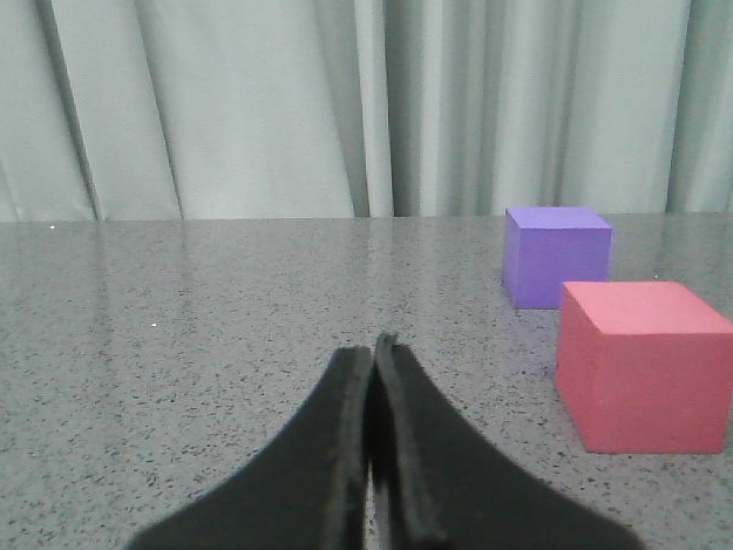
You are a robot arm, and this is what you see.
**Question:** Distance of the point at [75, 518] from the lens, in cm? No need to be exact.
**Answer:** Approx. 23cm.

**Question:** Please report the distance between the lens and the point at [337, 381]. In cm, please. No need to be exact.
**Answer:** Approx. 10cm.

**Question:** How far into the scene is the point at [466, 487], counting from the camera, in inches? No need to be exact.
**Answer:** Approx. 3in.

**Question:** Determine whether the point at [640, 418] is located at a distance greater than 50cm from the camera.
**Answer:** No.

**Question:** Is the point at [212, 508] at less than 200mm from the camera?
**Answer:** Yes.

